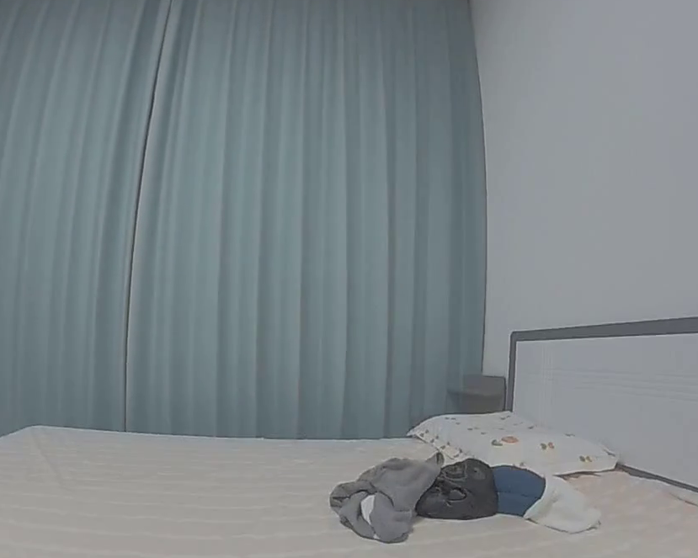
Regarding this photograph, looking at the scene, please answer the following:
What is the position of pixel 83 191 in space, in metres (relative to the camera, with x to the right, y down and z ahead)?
(-1.221, -0.450, 1.848)

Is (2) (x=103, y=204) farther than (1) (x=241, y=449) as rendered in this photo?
Yes

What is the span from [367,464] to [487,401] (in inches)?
33.63

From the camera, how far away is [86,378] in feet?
5.629

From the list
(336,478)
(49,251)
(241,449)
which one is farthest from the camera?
(49,251)

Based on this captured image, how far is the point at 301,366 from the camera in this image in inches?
75.96

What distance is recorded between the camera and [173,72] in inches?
80.09

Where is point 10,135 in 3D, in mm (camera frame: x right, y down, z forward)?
(-1656, -795, 1815)

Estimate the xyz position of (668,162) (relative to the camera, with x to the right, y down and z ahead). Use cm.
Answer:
(91.6, -36.9, 111.5)

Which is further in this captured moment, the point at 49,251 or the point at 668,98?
the point at 49,251

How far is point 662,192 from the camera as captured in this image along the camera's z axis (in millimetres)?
1138

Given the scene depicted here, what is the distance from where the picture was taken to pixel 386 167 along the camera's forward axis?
85.45 inches

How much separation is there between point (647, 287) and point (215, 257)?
1.666 meters

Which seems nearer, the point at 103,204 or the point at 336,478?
the point at 336,478

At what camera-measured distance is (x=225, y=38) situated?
212.3 centimetres

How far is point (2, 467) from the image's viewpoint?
0.842 metres

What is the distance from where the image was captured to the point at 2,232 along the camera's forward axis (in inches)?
68.20

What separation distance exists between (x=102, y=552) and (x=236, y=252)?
1.537 meters

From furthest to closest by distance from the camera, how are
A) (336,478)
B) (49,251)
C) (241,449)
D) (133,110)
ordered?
(133,110) > (49,251) > (241,449) > (336,478)

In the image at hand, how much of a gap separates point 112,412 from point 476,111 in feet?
7.814

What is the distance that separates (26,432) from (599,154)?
2.294 meters

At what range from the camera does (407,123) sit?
88.21 inches

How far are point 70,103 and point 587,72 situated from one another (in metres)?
2.272
